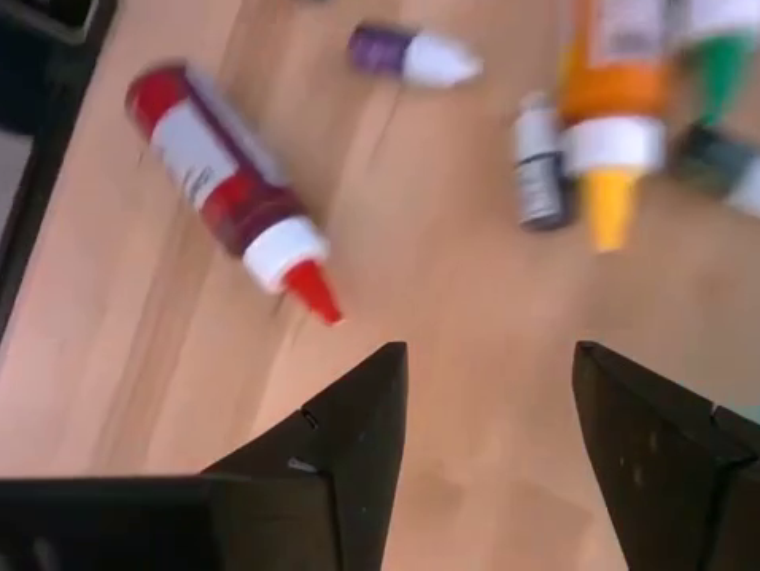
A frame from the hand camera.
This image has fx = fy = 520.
If you listed the objects in the order a Hebrew reader scans a line, which comes first, the small dark food coloring bottle at x=738, y=172 or the purple bottle at x=420, y=56? Format: JSON
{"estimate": "the small dark food coloring bottle"}
Panning which way, left or right, would bring the small dark food coloring bottle at x=738, y=172 through the centre of the view before it exits? Format: JSON
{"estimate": "right"}
